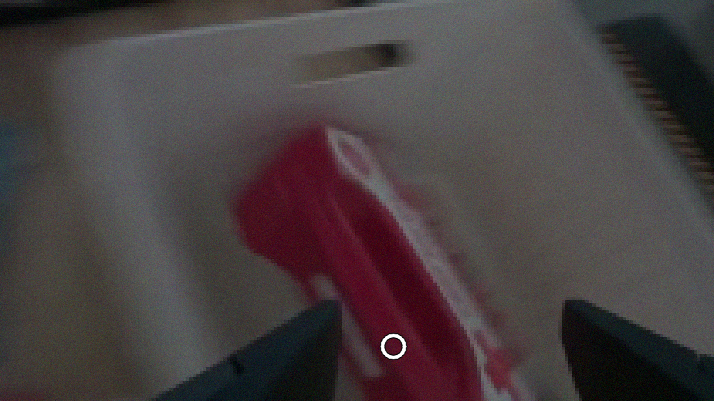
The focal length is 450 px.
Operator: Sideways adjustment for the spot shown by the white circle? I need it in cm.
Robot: 2.5 cm left.
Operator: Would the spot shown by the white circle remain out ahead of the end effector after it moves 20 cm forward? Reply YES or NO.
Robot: NO.
